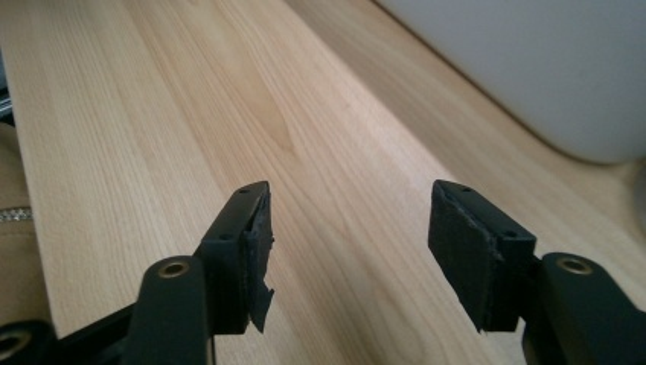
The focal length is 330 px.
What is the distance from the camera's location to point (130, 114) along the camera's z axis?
0.598 ft

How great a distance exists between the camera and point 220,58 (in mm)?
198

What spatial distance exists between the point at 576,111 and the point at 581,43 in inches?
1.09

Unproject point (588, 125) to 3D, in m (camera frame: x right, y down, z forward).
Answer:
(0.104, -0.022, 0.129)

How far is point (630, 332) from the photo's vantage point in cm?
4.9

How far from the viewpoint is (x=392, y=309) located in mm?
127

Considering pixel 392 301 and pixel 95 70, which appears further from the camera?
pixel 95 70

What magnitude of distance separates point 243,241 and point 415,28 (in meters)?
0.17

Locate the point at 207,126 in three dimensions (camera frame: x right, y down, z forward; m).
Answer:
(-0.060, -0.029, 0.174)

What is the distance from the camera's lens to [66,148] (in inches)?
6.87

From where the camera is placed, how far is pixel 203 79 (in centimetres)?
19.1

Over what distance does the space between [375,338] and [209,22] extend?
0.21m

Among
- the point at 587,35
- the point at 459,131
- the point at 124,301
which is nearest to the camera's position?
the point at 587,35

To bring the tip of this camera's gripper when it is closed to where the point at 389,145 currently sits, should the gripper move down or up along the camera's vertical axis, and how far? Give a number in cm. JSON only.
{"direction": "up", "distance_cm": 2.5}

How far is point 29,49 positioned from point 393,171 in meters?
0.25

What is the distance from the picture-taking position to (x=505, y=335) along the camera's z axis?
120 millimetres

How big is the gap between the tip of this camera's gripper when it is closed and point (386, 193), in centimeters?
4.2

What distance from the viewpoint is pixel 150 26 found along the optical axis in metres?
0.22

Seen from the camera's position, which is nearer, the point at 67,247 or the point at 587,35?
the point at 587,35

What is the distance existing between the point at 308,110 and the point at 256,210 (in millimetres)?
103

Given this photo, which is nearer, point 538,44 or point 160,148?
point 538,44

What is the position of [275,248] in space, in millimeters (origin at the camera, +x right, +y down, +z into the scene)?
(-20, 28, 141)

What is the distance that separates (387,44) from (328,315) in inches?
5.98

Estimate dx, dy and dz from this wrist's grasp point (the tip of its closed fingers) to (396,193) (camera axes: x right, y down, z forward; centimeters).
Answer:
(2.5, -0.1, 3.7)

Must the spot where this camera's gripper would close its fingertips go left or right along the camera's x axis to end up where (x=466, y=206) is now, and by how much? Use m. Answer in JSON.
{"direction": "right", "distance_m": 0.026}

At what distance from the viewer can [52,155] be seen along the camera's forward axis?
0.17 meters

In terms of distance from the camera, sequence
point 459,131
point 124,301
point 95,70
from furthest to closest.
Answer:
point 95,70
point 459,131
point 124,301
